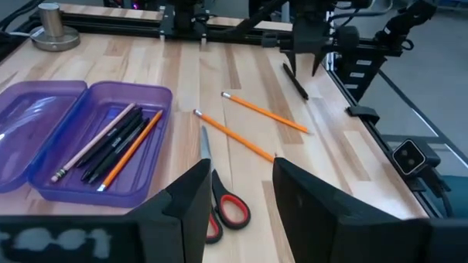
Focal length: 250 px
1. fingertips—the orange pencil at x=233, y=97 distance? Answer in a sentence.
The orange pencil at x=233, y=97 is located 39.3 cm from the end effector's fingertips.
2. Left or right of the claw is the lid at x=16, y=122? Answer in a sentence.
Compared with the jaws, the lid at x=16, y=122 is off to the left.
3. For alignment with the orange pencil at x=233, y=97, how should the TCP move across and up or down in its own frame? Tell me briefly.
Shift 1.0 cm right and 6.1 cm down.
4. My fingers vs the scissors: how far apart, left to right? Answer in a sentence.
Laterally, the scissors lie away from the gripper tips by 0.7 cm left.
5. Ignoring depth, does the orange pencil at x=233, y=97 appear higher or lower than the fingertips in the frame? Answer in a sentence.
In the frame, the orange pencil at x=233, y=97 appears higher than the fingertips.
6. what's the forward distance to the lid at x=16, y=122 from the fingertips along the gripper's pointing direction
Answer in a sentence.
The along-axis distance from the fingertips to the lid at x=16, y=122 works out to 27.0 cm.
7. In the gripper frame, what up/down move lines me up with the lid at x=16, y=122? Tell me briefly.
The gripper should go 7.2 cm down.
